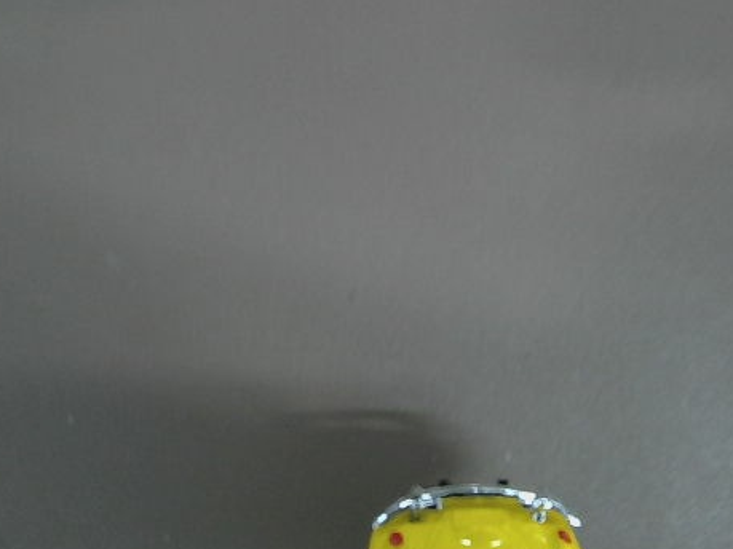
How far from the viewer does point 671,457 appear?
0.176m

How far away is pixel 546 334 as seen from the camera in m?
0.176

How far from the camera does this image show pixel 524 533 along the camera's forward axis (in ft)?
0.422

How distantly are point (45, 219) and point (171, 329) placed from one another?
0.038 m

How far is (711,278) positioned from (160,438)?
0.138 metres

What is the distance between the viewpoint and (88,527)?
17.4 centimetres

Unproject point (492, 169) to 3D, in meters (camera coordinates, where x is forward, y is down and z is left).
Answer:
(0.176, -0.025, -0.030)

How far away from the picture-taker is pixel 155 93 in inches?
6.89

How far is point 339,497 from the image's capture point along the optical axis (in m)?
0.175

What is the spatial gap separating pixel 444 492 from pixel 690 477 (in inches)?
3.01

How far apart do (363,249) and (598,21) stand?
7.8 cm

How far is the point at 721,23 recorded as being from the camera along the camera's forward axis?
17.7 cm

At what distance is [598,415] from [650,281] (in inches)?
1.39

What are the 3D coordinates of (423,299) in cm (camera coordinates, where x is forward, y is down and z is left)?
(17.5, 0.6, -1.4)

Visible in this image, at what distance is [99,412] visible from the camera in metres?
0.174

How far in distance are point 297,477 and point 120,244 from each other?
0.225 feet

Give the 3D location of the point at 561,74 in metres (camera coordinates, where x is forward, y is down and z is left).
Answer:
(0.176, -0.048, -0.046)

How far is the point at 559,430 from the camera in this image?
0.577 ft
